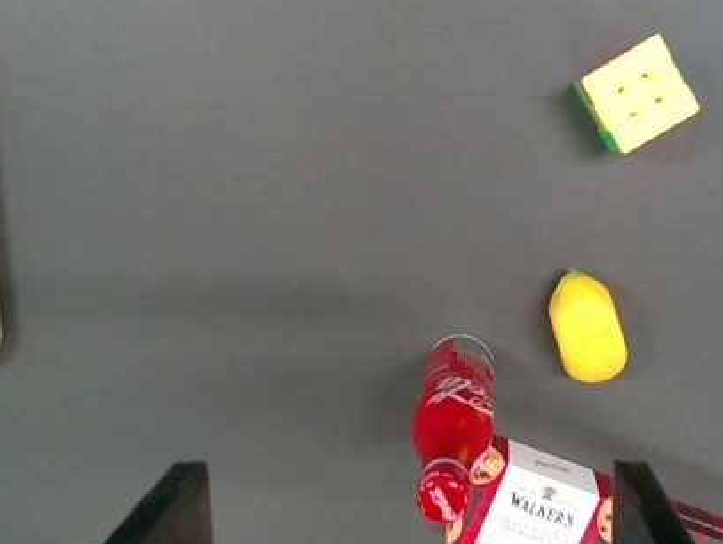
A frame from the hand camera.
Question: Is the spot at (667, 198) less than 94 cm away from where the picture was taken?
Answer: yes

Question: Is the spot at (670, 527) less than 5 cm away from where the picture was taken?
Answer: no

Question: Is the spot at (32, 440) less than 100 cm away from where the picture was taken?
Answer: yes

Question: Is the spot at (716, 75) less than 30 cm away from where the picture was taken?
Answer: no

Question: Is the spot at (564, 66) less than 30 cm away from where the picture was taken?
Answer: no

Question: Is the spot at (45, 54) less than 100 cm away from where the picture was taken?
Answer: yes

